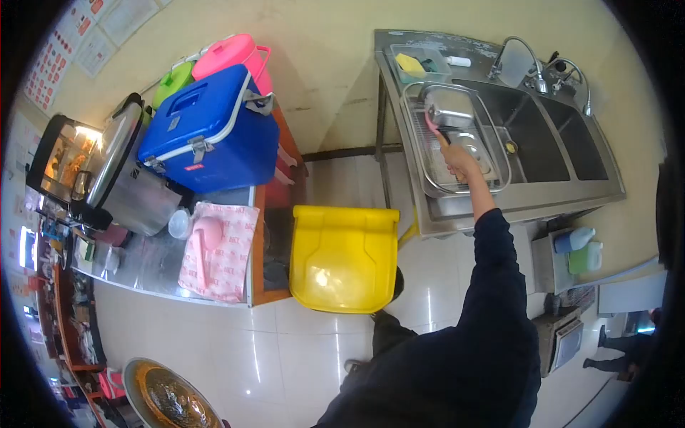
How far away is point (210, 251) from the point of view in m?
0.556

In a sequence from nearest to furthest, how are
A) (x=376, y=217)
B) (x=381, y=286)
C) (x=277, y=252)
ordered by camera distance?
(x=381, y=286), (x=376, y=217), (x=277, y=252)

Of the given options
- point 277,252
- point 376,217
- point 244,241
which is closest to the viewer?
point 244,241

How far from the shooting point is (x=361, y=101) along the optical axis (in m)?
1.018

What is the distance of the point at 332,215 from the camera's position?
0.814 meters

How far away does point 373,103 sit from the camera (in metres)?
1.030

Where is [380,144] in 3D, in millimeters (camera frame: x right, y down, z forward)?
(255, -409, 1275)

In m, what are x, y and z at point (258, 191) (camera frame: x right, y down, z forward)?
(-0.236, -0.062, 0.631)

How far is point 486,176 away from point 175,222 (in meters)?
0.935

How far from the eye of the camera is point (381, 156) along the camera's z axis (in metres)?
1.331

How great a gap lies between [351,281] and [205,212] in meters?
0.538

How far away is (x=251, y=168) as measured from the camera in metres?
0.517

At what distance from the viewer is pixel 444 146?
454 millimetres

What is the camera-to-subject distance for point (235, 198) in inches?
23.89

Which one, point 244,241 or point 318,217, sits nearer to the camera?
point 244,241

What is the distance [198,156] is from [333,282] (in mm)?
577

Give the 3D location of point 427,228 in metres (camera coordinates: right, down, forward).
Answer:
(0.209, 0.037, 0.487)

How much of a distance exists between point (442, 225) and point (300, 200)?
0.985m

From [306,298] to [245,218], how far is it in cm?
37.4

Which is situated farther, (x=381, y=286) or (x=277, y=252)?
(x=277, y=252)

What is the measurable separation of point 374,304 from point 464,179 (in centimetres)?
52.8

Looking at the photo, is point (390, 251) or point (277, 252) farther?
point (277, 252)

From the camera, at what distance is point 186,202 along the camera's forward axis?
669 mm
